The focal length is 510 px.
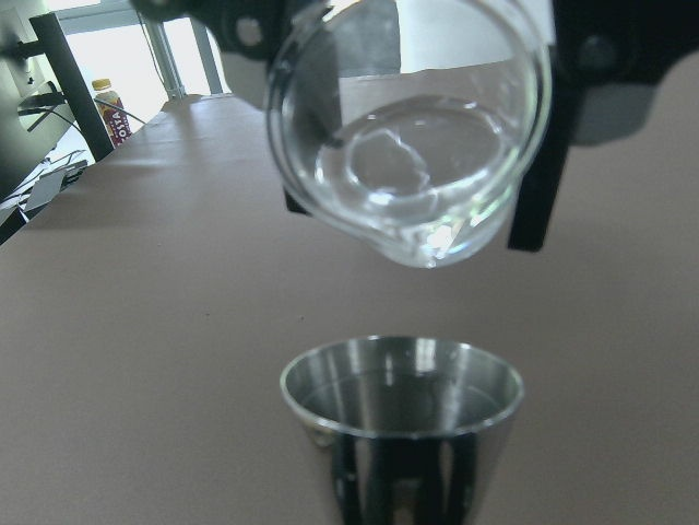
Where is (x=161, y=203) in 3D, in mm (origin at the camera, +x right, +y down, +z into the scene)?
(-264, -86, 708)

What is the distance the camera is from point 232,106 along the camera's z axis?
1.055 metres

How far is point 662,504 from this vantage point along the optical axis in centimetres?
28.4

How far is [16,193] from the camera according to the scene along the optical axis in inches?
38.03

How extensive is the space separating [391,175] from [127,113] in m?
1.119

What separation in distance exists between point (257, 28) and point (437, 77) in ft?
0.136

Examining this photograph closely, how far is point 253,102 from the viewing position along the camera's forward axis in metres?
0.125

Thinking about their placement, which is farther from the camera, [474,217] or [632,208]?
[632,208]

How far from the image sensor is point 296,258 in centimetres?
54.6

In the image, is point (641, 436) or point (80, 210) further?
point (80, 210)

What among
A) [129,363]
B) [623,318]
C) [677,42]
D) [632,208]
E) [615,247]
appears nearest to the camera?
[677,42]

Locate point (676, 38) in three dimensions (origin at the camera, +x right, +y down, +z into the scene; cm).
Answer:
(5.6, -3.9, 8.7)

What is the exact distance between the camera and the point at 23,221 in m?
0.869

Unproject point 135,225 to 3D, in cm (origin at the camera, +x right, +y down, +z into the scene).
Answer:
(-27.9, -5.2, 66.1)

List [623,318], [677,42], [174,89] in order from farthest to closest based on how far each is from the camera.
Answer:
[174,89] → [623,318] → [677,42]

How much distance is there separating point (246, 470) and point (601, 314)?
30.0cm

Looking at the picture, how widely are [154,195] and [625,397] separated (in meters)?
0.642

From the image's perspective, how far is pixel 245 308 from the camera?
48.6 centimetres

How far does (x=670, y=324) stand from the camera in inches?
15.54

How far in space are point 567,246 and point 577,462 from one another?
24.3 centimetres

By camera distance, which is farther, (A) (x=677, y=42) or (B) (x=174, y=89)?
(B) (x=174, y=89)

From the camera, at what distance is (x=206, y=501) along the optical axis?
0.325 metres

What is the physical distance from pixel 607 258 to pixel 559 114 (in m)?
0.423
